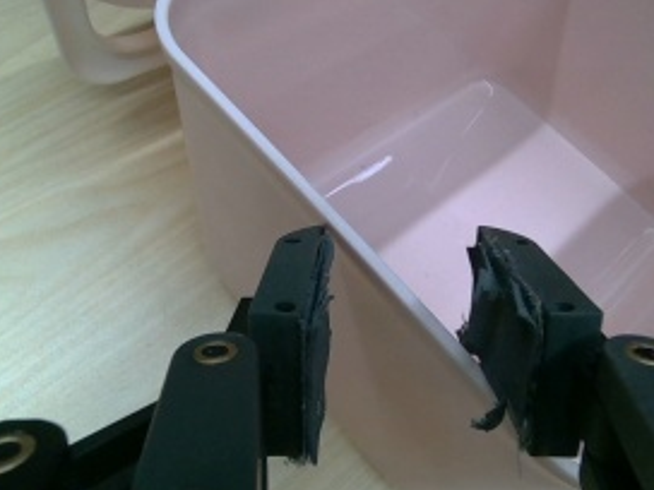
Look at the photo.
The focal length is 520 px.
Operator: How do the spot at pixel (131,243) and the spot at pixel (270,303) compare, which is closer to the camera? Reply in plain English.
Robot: The spot at pixel (270,303) is closer to the camera.
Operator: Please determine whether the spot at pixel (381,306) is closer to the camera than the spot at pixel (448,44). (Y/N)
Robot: Y
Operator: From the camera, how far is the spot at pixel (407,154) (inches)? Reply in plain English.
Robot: 10.7 in from the camera.
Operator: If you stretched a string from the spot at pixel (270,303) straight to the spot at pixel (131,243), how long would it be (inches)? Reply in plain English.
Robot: Roughly 6.8 in.
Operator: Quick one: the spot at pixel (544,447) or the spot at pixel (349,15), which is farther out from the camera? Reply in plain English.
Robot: Farther: the spot at pixel (349,15)
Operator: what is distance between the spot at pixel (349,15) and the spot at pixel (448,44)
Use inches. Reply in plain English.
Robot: Looks like 3.1 in.
